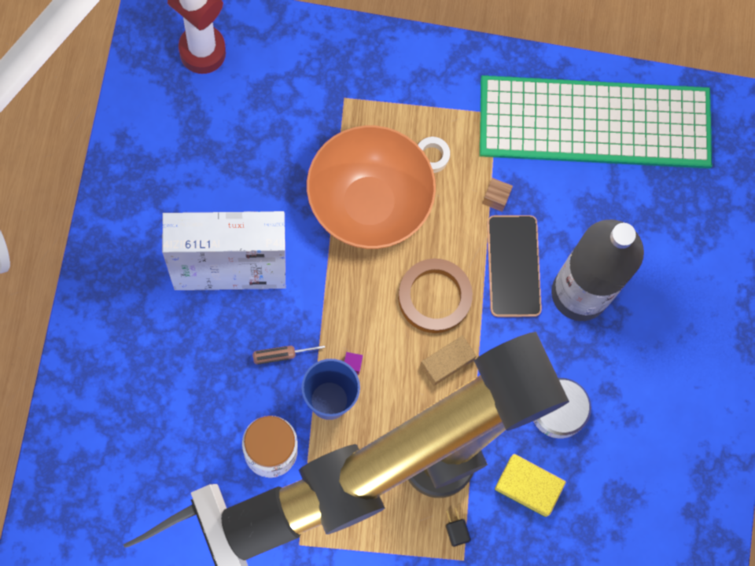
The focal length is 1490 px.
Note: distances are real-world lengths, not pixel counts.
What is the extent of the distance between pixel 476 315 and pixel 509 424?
0.598 m

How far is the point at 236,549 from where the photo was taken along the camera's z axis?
5.931 feet

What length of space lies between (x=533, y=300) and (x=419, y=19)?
1.152m

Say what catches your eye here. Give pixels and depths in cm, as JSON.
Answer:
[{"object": "cup", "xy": [330, 388], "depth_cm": 217.9}, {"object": "keyboard", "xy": [595, 122], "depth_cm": 229.3}]

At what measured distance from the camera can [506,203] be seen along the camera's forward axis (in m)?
2.235

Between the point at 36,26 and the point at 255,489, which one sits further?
the point at 255,489

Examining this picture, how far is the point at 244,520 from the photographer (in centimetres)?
180.4

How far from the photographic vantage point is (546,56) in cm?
233.6

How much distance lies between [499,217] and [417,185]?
13.5 centimetres

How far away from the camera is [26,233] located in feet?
9.961

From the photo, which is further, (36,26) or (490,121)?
(490,121)

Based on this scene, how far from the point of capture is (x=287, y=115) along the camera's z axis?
228.9 centimetres

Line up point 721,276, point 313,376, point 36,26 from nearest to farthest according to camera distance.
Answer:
1. point 36,26
2. point 313,376
3. point 721,276

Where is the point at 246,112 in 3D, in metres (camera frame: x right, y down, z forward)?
(-0.201, -0.262, 2.287)

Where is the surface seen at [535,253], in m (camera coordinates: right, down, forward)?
(0.238, -0.044, 2.244)

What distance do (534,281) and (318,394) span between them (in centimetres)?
36.5

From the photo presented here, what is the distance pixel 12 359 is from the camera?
9.743 ft

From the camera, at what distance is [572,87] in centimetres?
230.9
